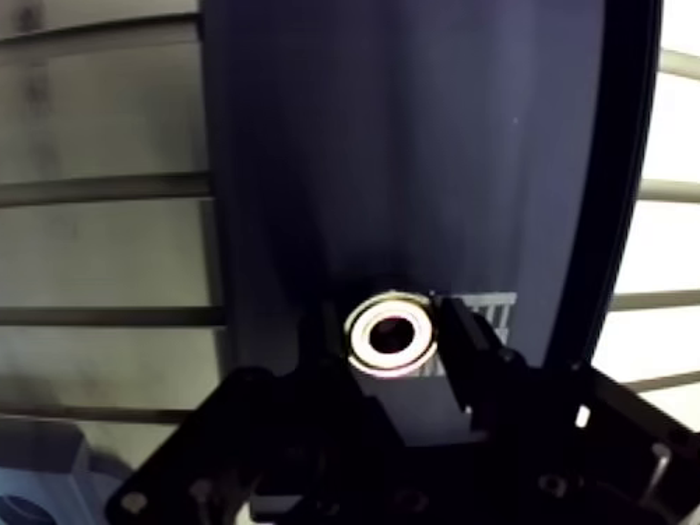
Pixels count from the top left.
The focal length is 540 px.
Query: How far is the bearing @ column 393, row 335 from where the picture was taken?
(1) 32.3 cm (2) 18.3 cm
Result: 2
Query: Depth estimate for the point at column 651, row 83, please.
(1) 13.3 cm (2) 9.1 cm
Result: 1
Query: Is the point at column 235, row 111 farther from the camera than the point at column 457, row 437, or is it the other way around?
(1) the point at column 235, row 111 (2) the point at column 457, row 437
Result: 2
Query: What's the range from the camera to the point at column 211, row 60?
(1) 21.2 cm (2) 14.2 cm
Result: 2
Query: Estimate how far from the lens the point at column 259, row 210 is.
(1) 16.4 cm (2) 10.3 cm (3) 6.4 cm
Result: 1
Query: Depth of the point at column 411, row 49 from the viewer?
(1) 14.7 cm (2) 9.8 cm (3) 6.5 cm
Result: 1
